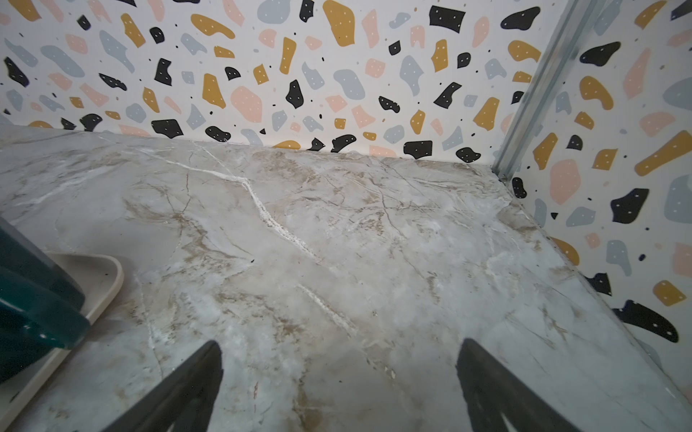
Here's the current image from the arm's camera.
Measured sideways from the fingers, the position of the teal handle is 17.4 cm left.
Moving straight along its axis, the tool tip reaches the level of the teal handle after 4.5 cm.
